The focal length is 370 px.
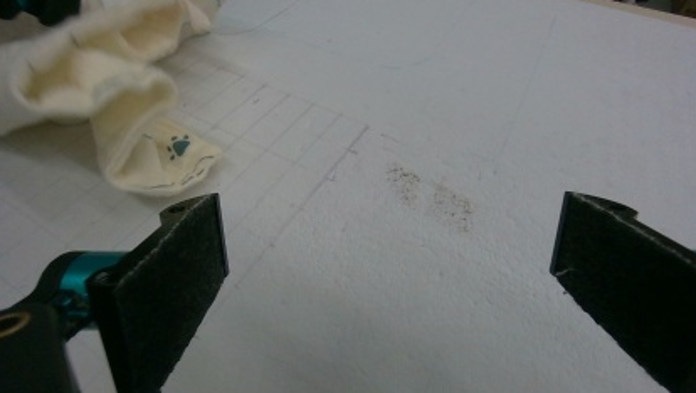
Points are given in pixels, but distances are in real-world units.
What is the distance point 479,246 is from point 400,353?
2.48 inches

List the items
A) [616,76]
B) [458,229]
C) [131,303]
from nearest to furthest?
1. [131,303]
2. [458,229]
3. [616,76]

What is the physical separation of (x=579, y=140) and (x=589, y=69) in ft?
0.28

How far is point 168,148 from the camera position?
198mm

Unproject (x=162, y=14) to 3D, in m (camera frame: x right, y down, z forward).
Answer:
(-0.118, -0.116, 0.229)

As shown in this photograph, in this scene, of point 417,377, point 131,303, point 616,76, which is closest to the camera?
point 131,303

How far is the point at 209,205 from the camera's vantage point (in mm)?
89

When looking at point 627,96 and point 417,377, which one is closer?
point 417,377

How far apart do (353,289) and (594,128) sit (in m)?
0.18

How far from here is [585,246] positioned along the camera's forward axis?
82 mm

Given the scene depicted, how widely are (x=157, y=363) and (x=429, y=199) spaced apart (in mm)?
144

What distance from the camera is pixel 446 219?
17.8cm

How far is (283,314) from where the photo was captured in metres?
0.15

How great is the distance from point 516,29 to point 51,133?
0.34 meters

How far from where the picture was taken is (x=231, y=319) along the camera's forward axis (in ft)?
0.48

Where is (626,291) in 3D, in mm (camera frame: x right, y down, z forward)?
(56, 19, 72)

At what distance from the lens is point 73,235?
16.8 centimetres

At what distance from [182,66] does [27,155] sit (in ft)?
0.35

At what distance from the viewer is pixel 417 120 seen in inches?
8.78

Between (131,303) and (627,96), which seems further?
(627,96)

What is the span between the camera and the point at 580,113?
0.23m

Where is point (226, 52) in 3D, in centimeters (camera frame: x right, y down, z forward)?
(-8.9, -10.5, 26.6)

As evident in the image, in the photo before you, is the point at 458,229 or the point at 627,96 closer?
the point at 458,229
